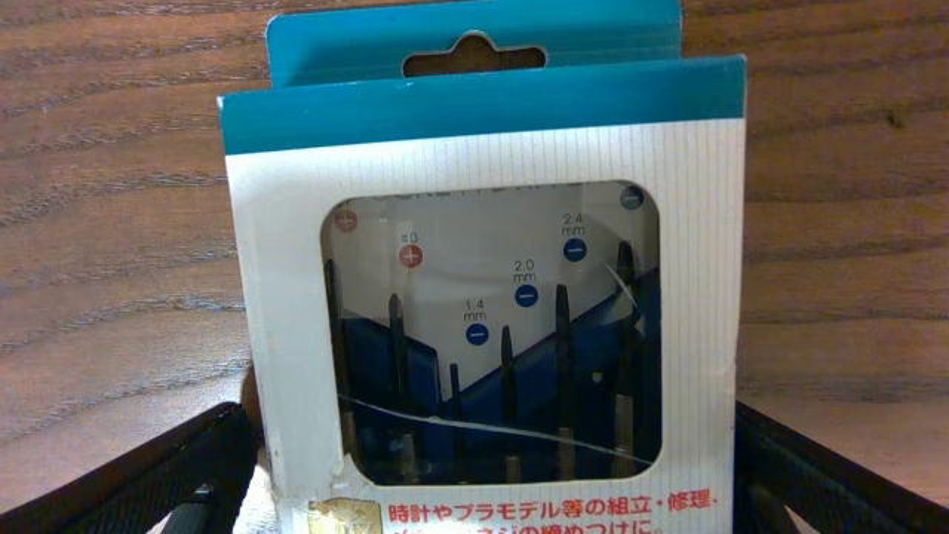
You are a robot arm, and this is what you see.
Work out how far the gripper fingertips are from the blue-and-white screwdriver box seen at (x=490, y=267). 1.5 inches
